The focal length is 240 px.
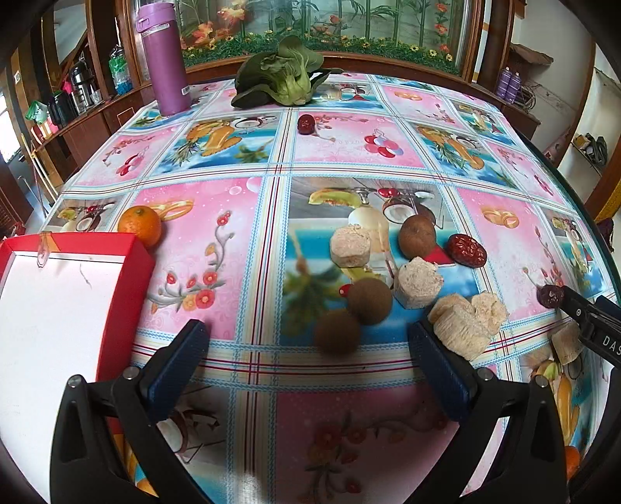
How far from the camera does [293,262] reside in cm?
13.5

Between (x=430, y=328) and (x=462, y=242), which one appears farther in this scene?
(x=462, y=242)

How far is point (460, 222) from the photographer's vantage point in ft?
0.511

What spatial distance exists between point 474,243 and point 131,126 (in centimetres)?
47.7

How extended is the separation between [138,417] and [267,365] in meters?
0.066

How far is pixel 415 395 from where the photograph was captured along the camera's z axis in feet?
0.299

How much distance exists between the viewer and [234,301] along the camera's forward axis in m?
0.121

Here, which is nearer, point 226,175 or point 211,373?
point 211,373

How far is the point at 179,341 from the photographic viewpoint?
85 millimetres

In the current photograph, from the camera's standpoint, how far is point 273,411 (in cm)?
8.9

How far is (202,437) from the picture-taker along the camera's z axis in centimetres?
7.8

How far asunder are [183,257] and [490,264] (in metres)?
0.209

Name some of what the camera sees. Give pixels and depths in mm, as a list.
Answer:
- brown round fruit [337, 332]: 100 mm
- tablecloth [217, 248]: 141 mm

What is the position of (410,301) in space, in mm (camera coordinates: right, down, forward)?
(51, 23, 109)

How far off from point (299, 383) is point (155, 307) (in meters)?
0.091

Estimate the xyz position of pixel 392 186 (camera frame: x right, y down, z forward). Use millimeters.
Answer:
(67, -55, 175)

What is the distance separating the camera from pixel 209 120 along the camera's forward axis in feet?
0.856

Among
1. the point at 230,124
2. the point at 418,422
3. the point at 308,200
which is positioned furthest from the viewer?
the point at 230,124
